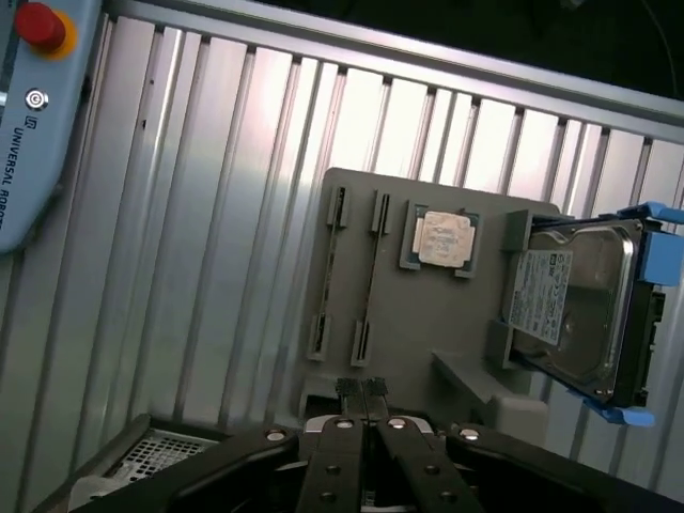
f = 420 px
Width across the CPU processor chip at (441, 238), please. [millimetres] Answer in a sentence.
For the CPU processor chip at (441, 238), the width is 48 mm.
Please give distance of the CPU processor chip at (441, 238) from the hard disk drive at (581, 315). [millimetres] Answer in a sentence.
distance from the CPU processor chip at (441, 238) to the hard disk drive at (581, 315) is roughly 127 mm
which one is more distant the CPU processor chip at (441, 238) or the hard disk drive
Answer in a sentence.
Between the CPU processor chip at (441, 238) and the hard disk drive, the object deeper in the scene is the CPU processor chip.
